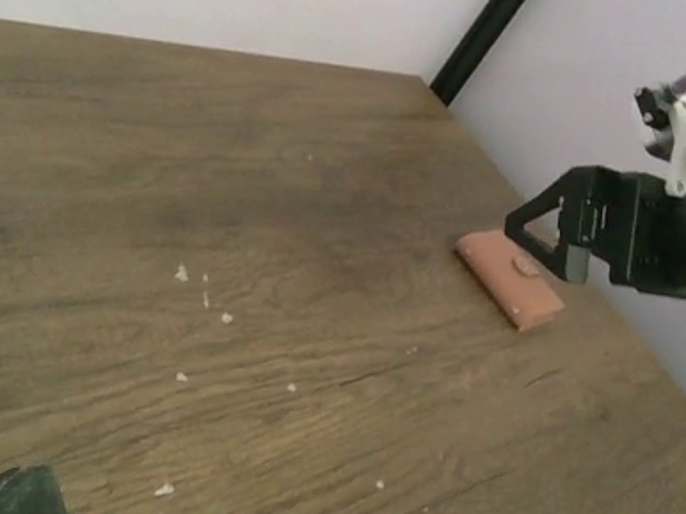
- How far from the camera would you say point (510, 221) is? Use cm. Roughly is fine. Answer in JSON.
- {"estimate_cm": 46}
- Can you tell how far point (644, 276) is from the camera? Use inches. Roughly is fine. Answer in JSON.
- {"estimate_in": 15}
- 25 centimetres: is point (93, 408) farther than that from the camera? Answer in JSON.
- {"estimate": true}
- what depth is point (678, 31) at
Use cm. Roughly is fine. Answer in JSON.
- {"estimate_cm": 75}
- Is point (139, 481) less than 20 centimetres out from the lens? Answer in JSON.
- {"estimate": false}
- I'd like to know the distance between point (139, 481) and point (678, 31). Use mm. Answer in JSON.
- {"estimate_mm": 715}
